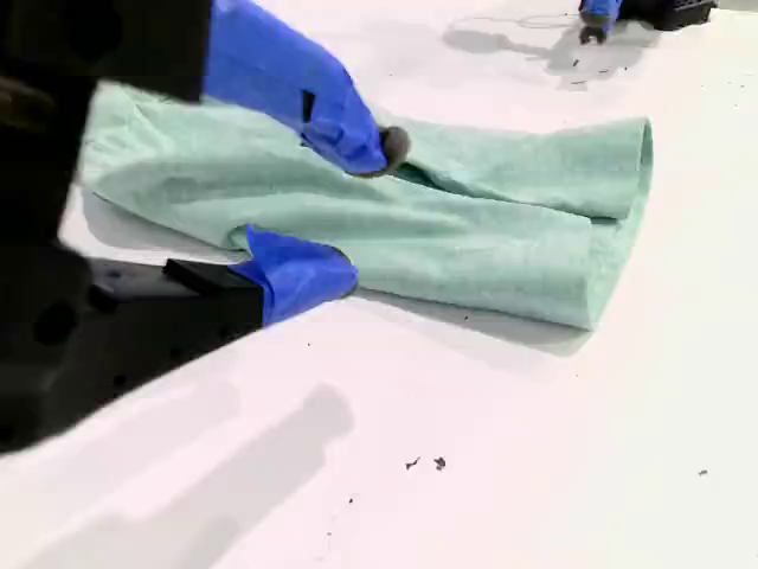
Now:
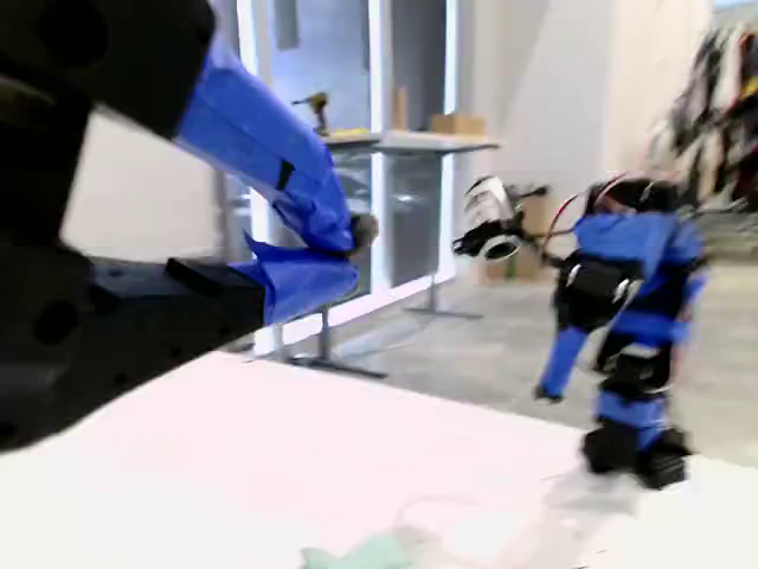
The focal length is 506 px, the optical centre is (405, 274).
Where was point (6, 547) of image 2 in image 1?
out of view
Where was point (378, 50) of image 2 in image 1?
out of view
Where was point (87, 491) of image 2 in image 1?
out of view
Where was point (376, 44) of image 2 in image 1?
out of view
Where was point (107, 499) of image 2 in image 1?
out of view
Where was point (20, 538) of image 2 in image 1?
out of view
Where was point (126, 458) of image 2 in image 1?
out of view
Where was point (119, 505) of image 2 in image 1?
out of view
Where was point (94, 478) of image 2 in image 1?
out of view
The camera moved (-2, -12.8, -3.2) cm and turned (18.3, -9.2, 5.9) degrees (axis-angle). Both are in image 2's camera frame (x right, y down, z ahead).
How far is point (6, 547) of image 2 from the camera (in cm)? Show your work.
Match in image 1: out of view, so can't triangulate
Depth ≈ 31.9 cm
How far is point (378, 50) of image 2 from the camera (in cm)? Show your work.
Match in image 1: out of view, so can't triangulate
Depth ≈ 218.5 cm
